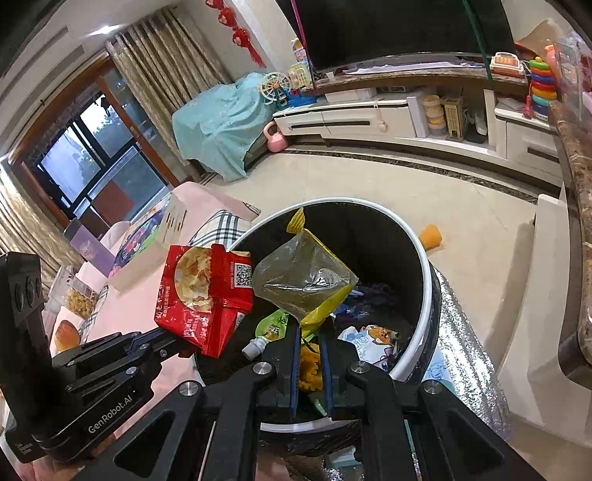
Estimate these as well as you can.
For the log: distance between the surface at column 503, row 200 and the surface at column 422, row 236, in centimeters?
About 39 centimeters.

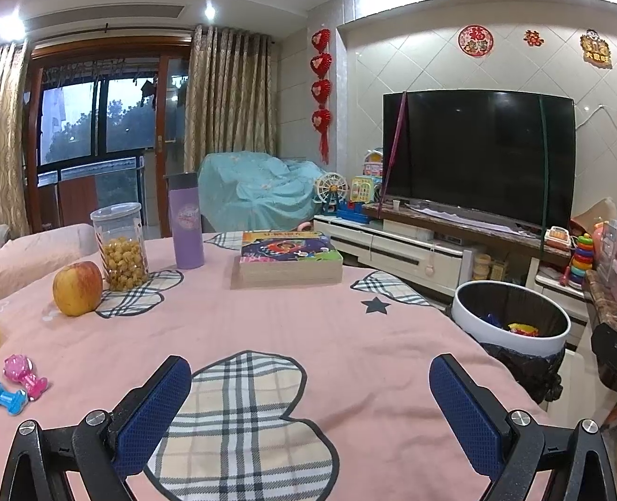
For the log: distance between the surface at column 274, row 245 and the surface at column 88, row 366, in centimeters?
About 38 centimeters.

